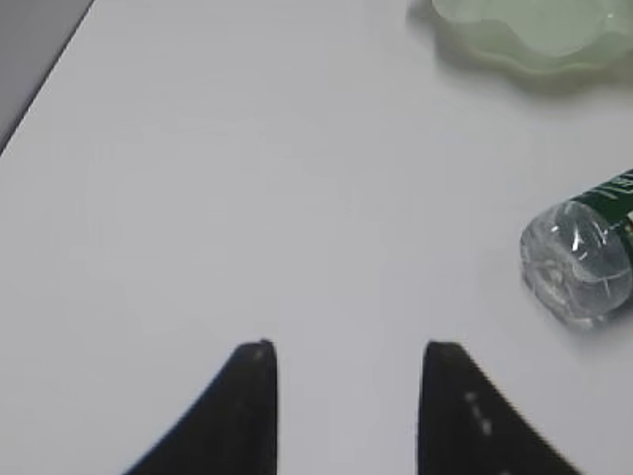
### Is the fingertip distance to the bottle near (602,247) shorter than 20 cm? Return a boolean.
False

